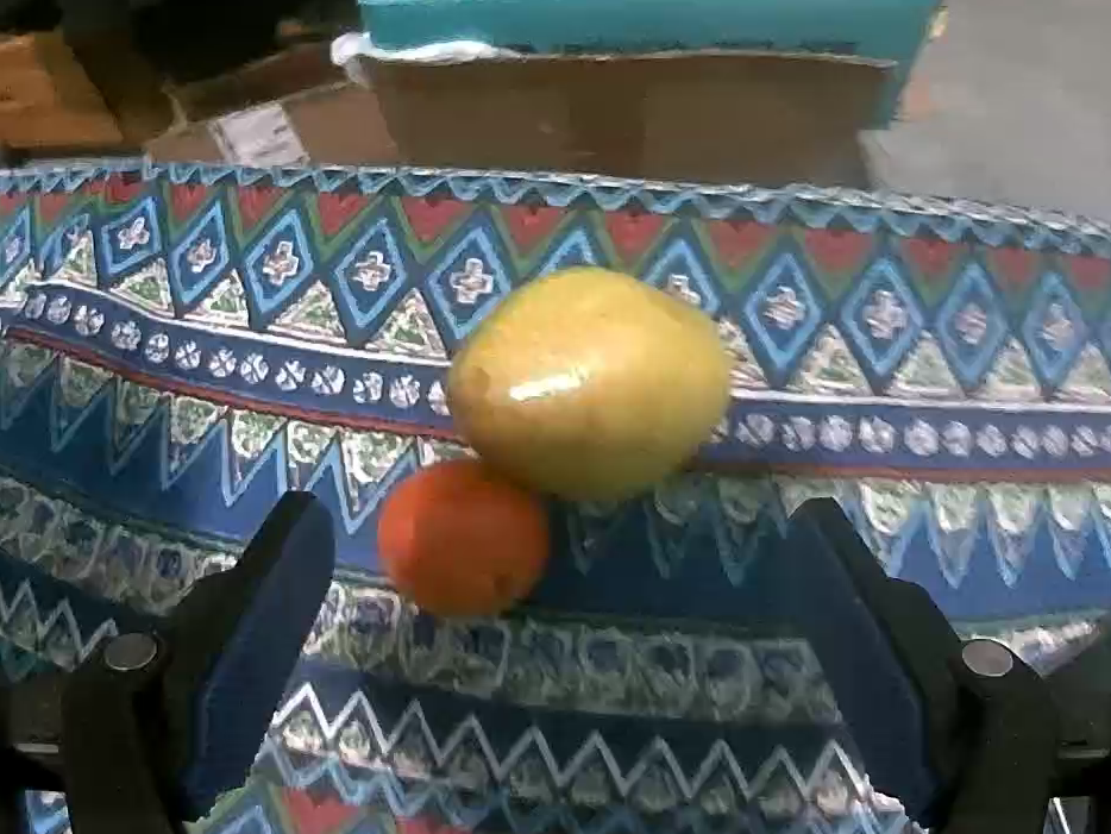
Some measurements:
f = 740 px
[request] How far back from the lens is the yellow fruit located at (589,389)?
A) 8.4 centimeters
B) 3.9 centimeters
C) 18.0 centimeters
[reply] C) 18.0 centimeters
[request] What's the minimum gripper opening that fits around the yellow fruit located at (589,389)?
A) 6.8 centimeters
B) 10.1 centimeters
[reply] A) 6.8 centimeters
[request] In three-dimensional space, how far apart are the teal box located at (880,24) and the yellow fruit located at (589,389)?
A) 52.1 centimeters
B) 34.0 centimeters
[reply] B) 34.0 centimeters
